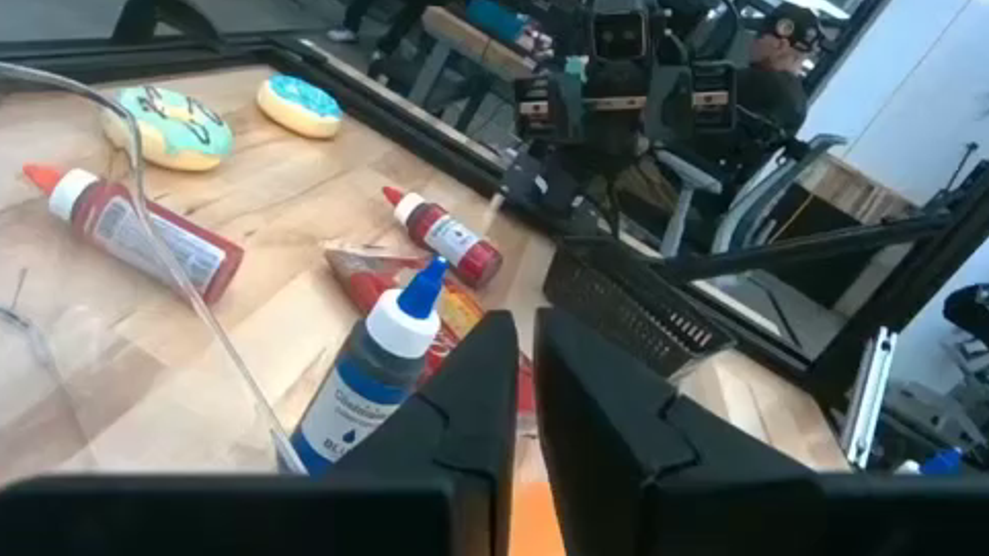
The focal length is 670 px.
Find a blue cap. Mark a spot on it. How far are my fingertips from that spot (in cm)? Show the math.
Where the fingertips would meet: pixel (531, 334), depth ≈ 11.0 cm
Blue cap: pixel (417, 296), depth ≈ 26.8 cm
Ahead = object depth - fingertip depth = 26.8 - 11.0 = 15.8 cm
Right of the fingertips ≈ -3.1 cm
Down from the fingertips ≈ 1.2 cm
Straight-line distance = sqrt(ahead^2 + right^2 + down^2) = sqrt(15.8^2 + (-3.1)^2 + 1.2^2) = 16.1 cm
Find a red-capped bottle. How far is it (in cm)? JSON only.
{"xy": [436, 230], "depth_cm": 54.7}
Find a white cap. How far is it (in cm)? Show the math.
Location: (81, 179)
Edges: (53, 215), (86, 170)
Size in pixels = sqrt((86 - 53)^2 + (215 - 170)^2) = 56 px
True size ≈ 2.8 cm
Distance = focal length * true size / size in pixels = 670 * 2.8 / 56 = 33.5 cm
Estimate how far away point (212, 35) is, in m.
0.655
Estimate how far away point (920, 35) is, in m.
3.225
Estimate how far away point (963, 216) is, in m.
0.671
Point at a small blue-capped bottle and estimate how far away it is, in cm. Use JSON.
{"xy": [376, 372], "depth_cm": 26.8}
